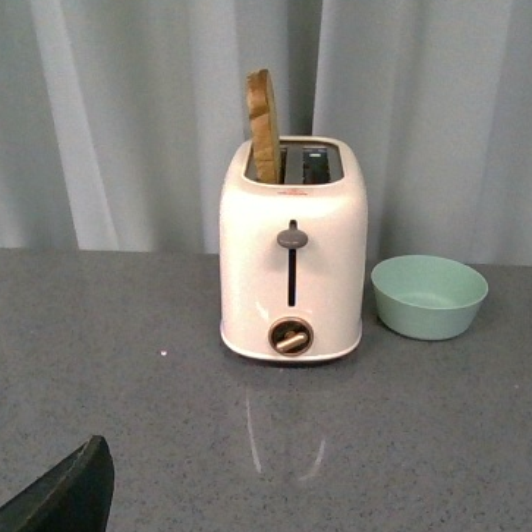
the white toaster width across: 12.1 cm.
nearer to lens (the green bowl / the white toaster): The white toaster.
